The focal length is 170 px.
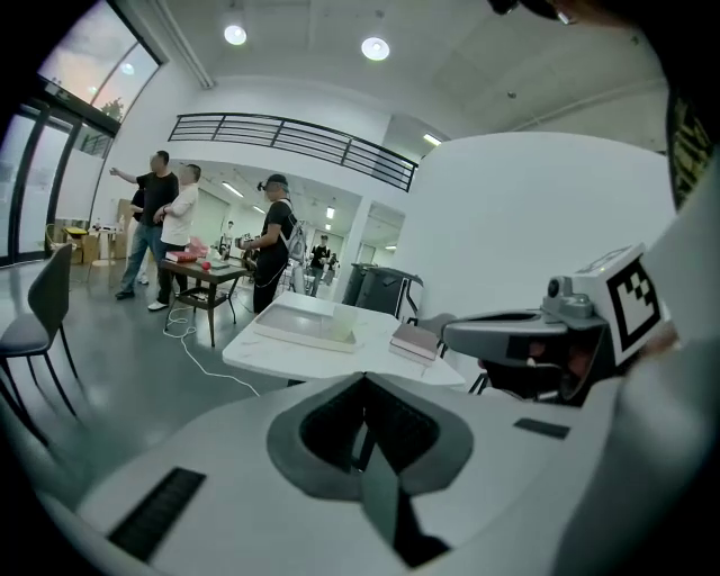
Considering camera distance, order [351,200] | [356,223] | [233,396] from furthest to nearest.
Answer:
[351,200] → [356,223] → [233,396]

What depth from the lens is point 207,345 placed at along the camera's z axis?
116.4 cm

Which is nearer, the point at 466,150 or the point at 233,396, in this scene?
the point at 233,396

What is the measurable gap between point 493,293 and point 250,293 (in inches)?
145.94

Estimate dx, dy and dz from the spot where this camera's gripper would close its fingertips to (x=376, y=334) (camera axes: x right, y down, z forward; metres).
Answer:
(0.057, 0.140, 0.597)

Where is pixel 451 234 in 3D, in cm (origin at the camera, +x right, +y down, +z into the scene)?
(109.8, -66.6, 186.8)

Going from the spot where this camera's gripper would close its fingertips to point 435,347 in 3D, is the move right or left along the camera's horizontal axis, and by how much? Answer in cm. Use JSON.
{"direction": "right", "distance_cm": 26.4}

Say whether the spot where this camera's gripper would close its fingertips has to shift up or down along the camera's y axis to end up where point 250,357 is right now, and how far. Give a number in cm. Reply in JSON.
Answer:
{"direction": "down", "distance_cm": 9.8}

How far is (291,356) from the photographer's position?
0.386 meters

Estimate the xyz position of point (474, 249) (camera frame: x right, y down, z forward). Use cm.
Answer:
(114.2, -40.6, 151.1)

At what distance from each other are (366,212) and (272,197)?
2.081 m

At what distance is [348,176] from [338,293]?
2.333 meters

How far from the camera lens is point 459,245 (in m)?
1.716

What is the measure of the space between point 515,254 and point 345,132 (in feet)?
13.176

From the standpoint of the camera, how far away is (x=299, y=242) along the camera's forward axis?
1489mm

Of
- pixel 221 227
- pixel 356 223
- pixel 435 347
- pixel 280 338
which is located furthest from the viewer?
pixel 221 227

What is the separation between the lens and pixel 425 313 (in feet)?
6.558

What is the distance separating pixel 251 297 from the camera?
2752mm

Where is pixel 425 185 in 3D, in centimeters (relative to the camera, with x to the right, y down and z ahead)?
(118.2, -190.9, 271.3)

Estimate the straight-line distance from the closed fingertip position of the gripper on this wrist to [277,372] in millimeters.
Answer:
303

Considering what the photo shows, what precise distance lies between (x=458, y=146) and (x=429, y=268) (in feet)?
6.674

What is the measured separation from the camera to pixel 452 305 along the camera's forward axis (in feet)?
5.338

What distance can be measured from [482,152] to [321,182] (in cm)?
269.5

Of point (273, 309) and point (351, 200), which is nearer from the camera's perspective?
point (273, 309)

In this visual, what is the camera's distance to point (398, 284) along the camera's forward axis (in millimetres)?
1816

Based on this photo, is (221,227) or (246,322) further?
(221,227)

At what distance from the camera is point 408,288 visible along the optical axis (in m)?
1.865
